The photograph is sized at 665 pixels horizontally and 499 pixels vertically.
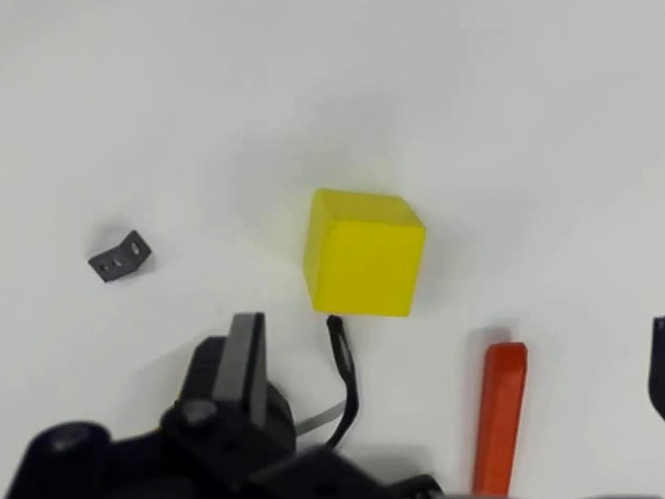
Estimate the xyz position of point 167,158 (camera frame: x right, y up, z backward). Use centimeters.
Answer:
(-8.4, 4.7, -36.1)

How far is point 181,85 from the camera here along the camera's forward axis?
0.350 m

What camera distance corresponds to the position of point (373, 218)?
0.342 metres

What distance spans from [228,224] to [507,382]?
18.8cm

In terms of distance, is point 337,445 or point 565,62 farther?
point 337,445

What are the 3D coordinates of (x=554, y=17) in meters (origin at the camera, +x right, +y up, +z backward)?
(0.113, 0.118, -0.366)

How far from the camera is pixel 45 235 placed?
0.366 metres

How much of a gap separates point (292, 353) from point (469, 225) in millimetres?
125

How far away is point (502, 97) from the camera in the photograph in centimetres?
37.6

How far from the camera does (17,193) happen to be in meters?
0.356

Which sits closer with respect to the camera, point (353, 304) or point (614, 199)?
point (353, 304)

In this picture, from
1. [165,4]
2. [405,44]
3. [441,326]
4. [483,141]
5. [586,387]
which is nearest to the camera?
[165,4]

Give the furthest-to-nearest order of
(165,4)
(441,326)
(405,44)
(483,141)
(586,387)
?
1. (586,387)
2. (441,326)
3. (483,141)
4. (405,44)
5. (165,4)

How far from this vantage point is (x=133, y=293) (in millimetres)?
384

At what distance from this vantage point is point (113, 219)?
368 millimetres

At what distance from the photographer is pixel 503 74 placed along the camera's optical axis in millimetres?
372

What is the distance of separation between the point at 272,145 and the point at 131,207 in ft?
0.263

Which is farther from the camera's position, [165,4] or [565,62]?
[565,62]

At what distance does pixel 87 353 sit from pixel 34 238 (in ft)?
0.235

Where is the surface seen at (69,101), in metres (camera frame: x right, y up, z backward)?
(-0.129, 0.072, -0.344)

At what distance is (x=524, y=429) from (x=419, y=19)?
0.262 meters

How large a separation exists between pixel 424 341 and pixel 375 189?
0.099m

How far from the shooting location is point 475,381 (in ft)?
1.432
